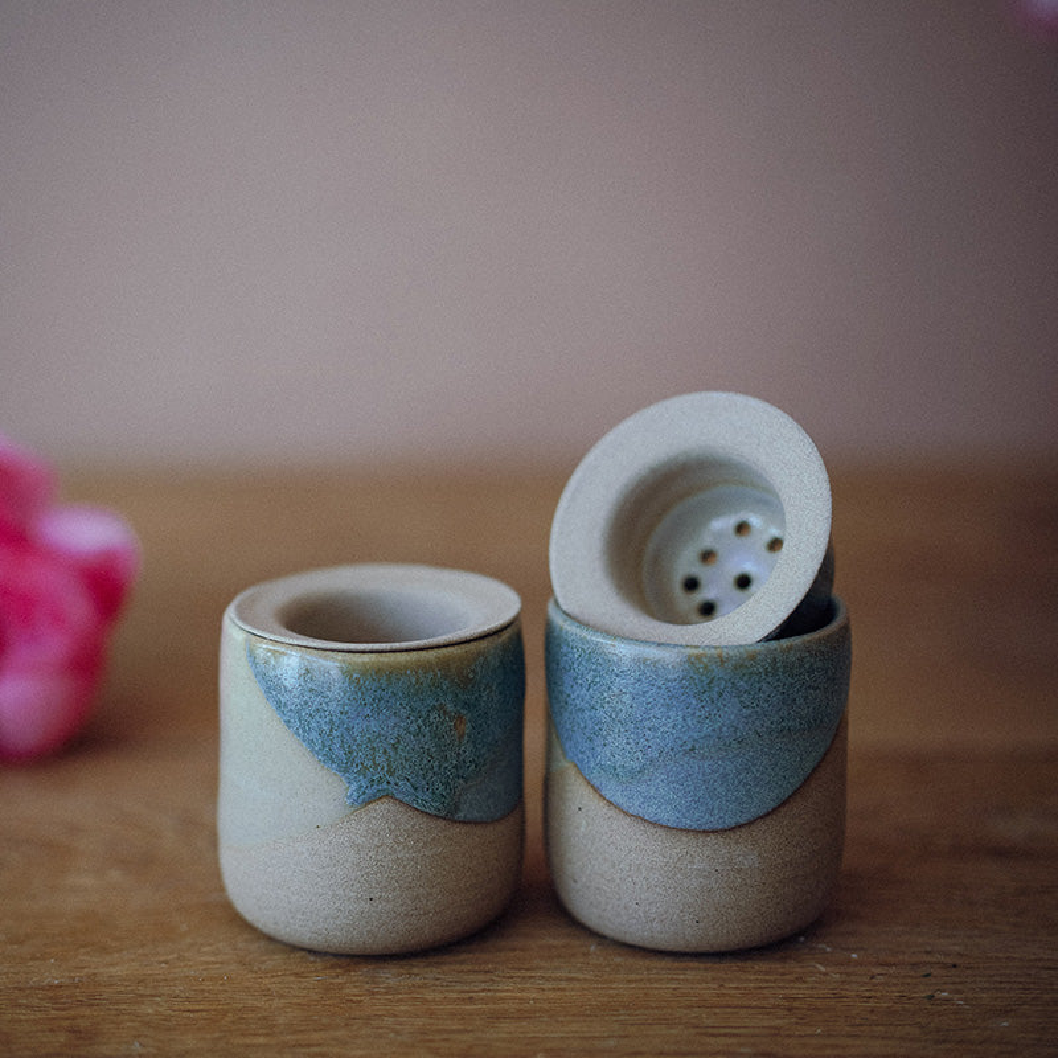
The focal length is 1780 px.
> What's the grasp width for the tilted ceramic lid? A rough figure will do. Reply in plain English.
The breadth of the tilted ceramic lid is about 3 inches.
> Teleop here, how wide is the pottery mug at (370, 755) so I can set the jaws? A rough figure will do. Reply in plain English.
From the image, the width of the pottery mug at (370, 755) is estimated at 3 inches.
> What's the depth of the tilted ceramic lid in this frame? A rough figure will do. Reply in plain English.
Seen from the camera, the tilted ceramic lid lies at a depth of 19 inches.
> What's the depth to the pottery mug at (370, 755)? A rough figure will do. Reply in plain English.
Along the camera's viewing axis, the pottery mug at (370, 755) is 17 inches out.
